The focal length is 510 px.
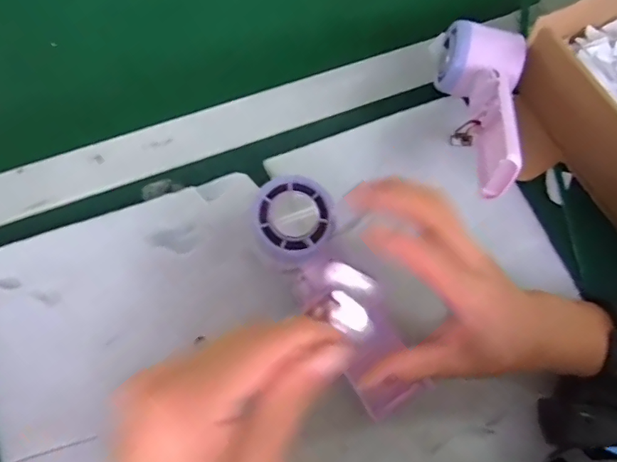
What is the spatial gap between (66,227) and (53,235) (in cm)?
1.0

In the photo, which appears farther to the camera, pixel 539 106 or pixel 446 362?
pixel 539 106

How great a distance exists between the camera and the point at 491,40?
39.9 cm

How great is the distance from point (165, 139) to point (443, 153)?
8.72 inches

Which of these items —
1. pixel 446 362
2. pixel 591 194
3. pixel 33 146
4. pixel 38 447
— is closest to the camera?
pixel 446 362

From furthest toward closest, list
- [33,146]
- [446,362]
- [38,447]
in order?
[33,146], [38,447], [446,362]

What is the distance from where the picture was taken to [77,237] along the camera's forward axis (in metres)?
0.363

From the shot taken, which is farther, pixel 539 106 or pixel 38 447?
pixel 539 106

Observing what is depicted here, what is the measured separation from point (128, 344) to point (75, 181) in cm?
13.8

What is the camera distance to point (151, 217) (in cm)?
37.4

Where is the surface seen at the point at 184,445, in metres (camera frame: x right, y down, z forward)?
(-0.041, 0.072, 0.168)

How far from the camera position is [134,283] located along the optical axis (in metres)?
0.350

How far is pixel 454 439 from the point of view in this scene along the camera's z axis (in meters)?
0.331

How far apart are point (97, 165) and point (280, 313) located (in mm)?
190

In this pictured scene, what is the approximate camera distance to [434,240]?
0.260 m

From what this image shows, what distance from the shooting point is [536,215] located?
39.6cm

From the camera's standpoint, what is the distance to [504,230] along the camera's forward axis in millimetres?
402

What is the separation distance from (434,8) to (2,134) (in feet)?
1.714

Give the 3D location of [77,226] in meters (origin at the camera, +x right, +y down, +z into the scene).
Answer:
(-0.169, -0.003, 0.367)

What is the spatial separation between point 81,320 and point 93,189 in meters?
0.103

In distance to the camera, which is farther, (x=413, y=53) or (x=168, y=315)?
(x=413, y=53)

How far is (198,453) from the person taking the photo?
0.553ft

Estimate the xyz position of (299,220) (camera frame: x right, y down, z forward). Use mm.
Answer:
(-6, -7, 324)
